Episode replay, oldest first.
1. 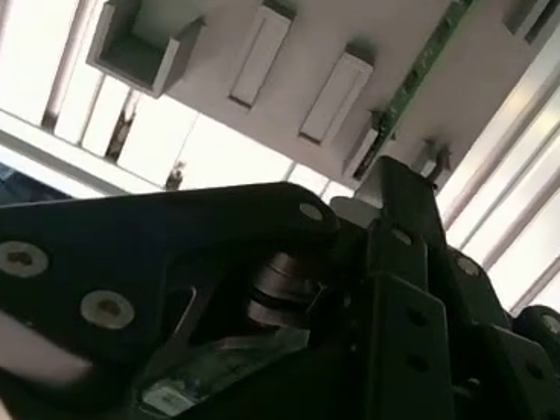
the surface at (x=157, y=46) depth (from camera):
33.6 centimetres.
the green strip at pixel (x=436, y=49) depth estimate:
30.7 centimetres.
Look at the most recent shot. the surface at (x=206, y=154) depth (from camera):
37.4 centimetres.
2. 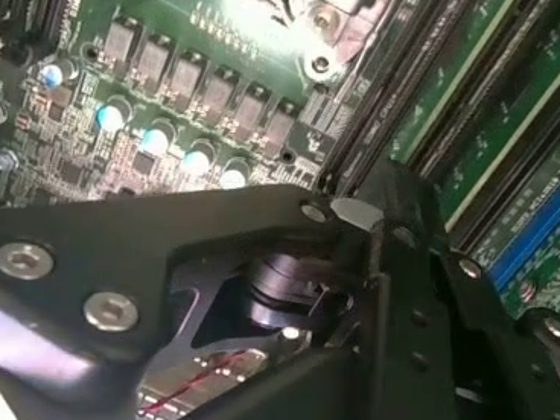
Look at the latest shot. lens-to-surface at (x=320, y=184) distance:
19.4 centimetres.
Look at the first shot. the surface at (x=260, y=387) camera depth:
7.9 centimetres.
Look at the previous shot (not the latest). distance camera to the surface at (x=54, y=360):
7.3 centimetres.
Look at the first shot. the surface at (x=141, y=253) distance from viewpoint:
9.0 centimetres.
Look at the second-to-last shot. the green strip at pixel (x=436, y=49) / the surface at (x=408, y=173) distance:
16.5 centimetres.
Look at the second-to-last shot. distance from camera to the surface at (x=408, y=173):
16.6 centimetres.
